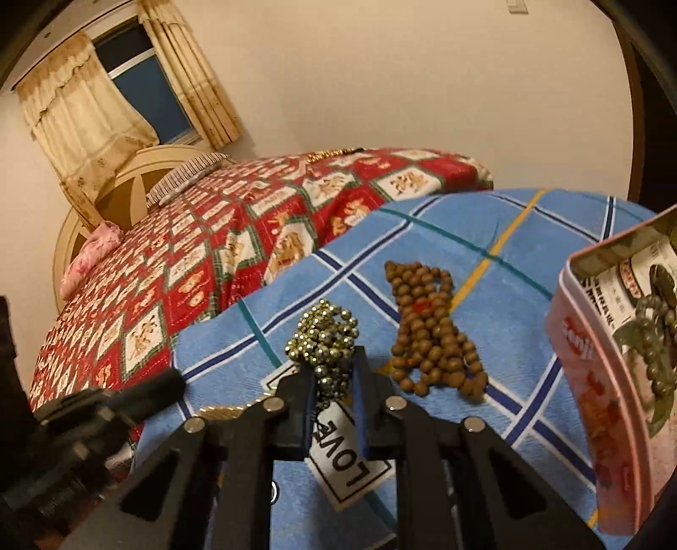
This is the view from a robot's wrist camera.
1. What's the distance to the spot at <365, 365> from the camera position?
~0.104 m.
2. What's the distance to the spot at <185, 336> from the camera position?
~0.187 m.
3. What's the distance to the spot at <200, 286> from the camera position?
~0.285 m.
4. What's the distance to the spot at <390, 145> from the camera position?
~1.341 m.
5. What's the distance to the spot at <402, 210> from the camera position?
~0.218 m.
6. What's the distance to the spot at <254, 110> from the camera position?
~1.681 m.
